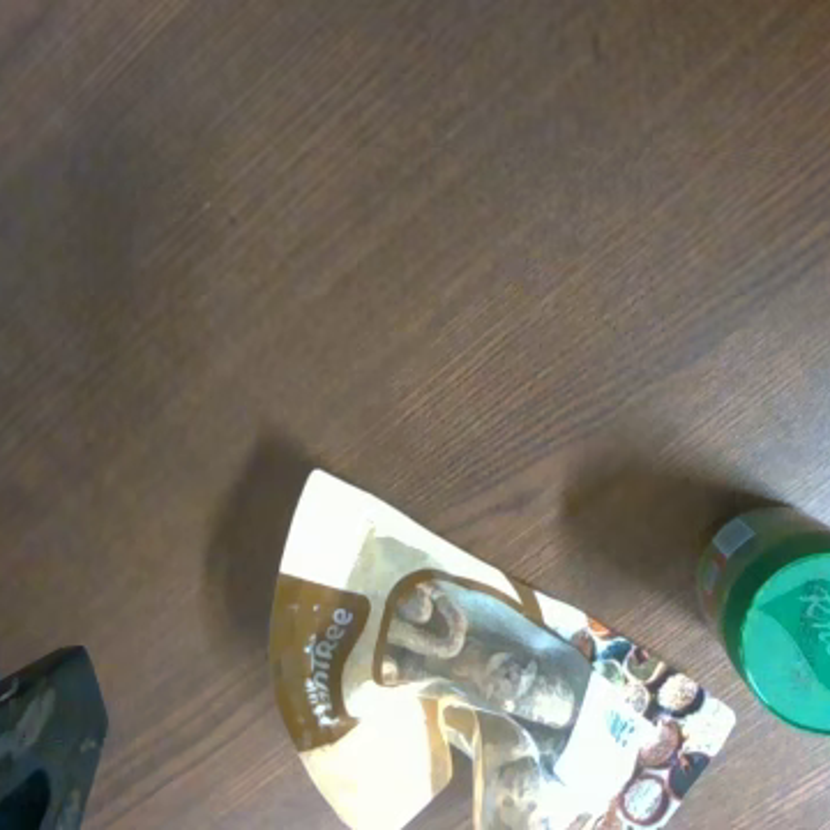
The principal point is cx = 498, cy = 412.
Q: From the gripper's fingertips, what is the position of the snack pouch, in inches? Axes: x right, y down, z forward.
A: [-1.1, 2.7, 8.6]
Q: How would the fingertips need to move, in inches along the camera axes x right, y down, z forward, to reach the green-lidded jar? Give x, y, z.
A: [4.3, 1.3, 6.3]
